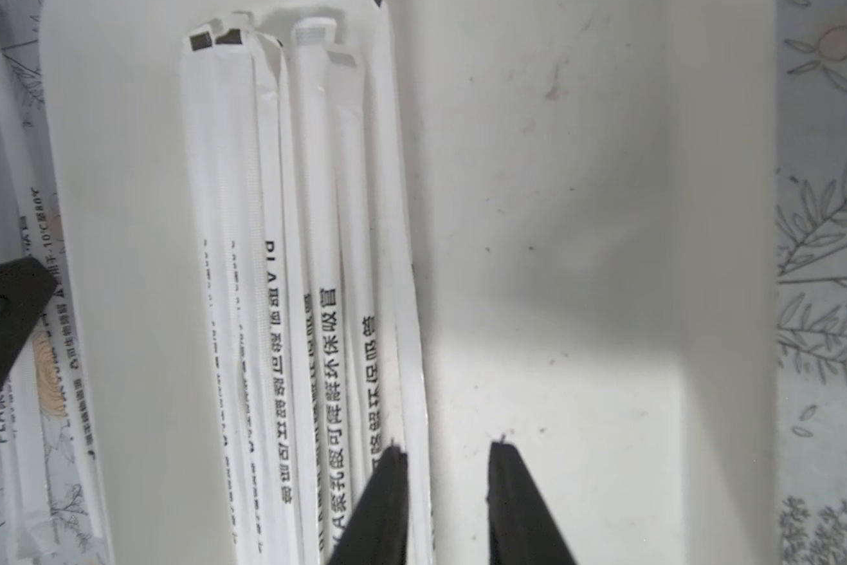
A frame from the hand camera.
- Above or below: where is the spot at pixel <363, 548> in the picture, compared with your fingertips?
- The spot at pixel <363, 548> appears below the fingertips in the picture.
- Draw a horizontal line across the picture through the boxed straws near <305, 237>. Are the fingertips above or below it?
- The fingertips appear below the boxed straws near <305, 237> in the picture.
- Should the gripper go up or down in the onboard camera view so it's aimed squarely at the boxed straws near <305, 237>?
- Move up in the image.
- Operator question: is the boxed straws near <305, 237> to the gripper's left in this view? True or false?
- True
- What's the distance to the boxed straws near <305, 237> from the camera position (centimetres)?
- 15.0 centimeters.
